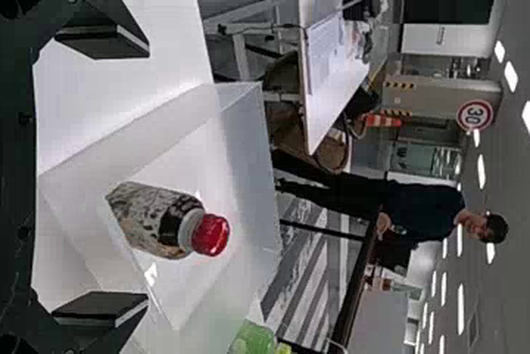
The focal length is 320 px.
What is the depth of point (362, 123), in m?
2.262
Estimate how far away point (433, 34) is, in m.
8.452
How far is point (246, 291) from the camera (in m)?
0.540
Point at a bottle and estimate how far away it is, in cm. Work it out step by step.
Pixel: (170, 227)
Opposite edges: (157, 256), (173, 191)
Size in the image = sqrt((173 - 157)^2 + (256 - 191)^2) = 67 px
True size: about 6.2 cm
Depth = focal length * true size / size in the image = 320 * 6.2 / 67 = 29.6 cm
